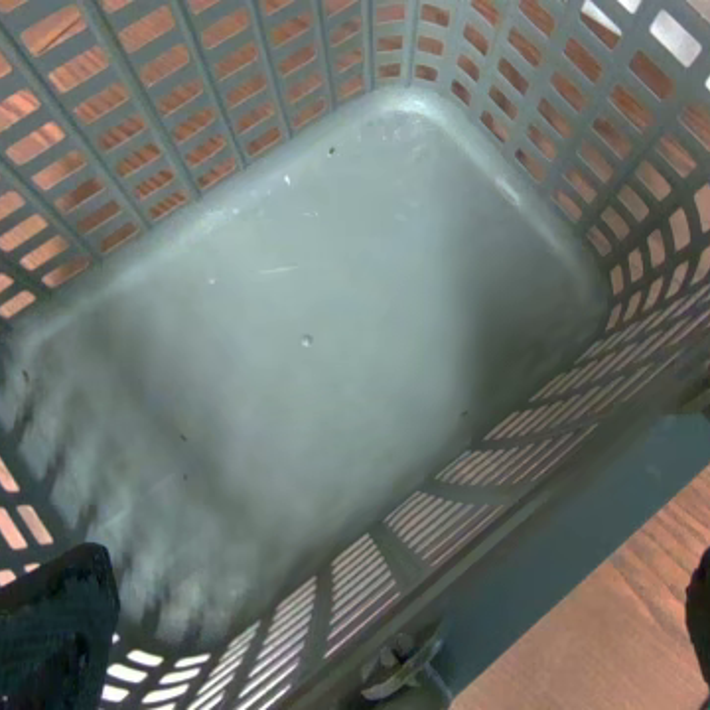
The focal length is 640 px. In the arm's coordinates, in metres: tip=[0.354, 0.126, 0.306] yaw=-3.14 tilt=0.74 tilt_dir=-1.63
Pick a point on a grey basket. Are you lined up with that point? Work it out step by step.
Grey basket: pixel (281, 393)
Spot straight below the gripper: (364, 553)
Gap right in the image ≈ -0.053 m
Gap up in the image ≈ 0.093 m
Image right, in the arm's axes = (cos(yaw), sin(yaw)) = (cos(-3.14), sin(-3.14)) = (-1.000, -0.002)
Image up, in the arm's axes = (-sin(yaw), cos(yaw)) = (0.002, -1.000)
Move = gap right · image right + gap up · image up = -0.053 · (-1.000, -0.002) + 0.093 · (0.002, -1.000) = (0.053, -0.093) m
Goal = tip + move = (0.354, 0.126) + (0.053, -0.093) = (0.407, 0.033) m
Length of the move = √(0.053² + (-0.093)²) = 0.107 m
Lined up (within 0.02 m)? 0.107 ≥ 0.02, so no
